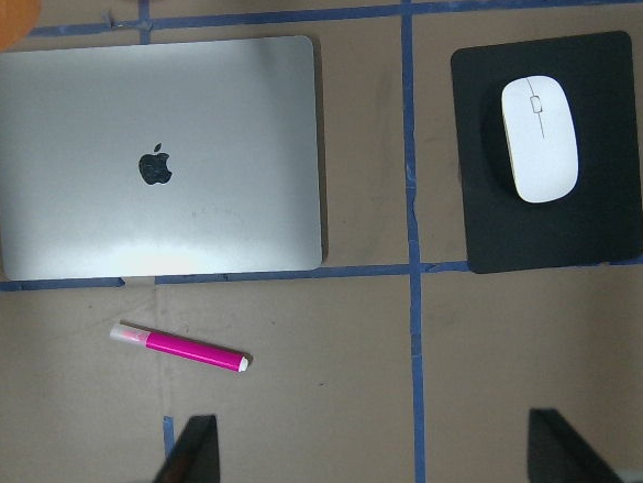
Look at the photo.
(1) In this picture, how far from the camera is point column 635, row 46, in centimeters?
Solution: It's 45.8 cm away.
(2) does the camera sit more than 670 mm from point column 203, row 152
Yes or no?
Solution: No.
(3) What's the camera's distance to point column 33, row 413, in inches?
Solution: About 20.3 in.
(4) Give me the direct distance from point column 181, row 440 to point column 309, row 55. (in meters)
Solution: Roughly 0.403 m.
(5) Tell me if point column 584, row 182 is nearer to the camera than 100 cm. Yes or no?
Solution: Yes.
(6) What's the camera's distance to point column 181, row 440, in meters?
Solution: Point column 181, row 440 sits about 0.129 m away.
